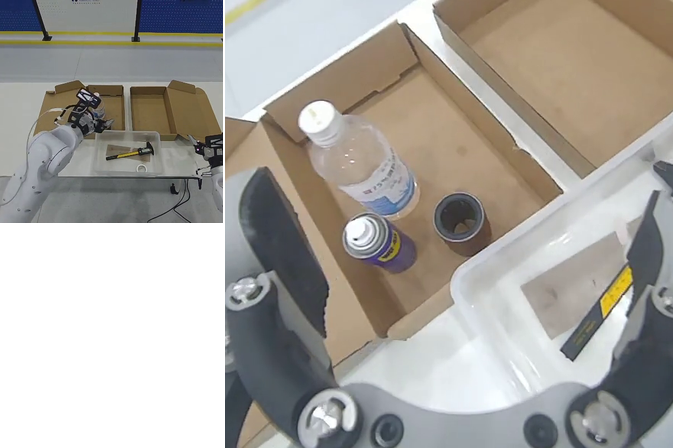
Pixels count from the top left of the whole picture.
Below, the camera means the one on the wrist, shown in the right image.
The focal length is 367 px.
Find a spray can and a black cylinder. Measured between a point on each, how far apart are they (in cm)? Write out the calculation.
Spray can: pixel (378, 243), depth ≈ 32.9 cm
Black cylinder: pixel (470, 231), depth ≈ 34.2 cm
Gap across the image ≈ 8.3 cm
Depth gap = 34.2 - 32.9 = 1.3 cm
Total distance = √(gap across the image² + depth gap²) = √(8.3² + 1.3²) = 8.4 cm
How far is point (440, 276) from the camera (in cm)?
40.2
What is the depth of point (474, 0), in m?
0.515
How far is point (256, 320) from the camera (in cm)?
7.7
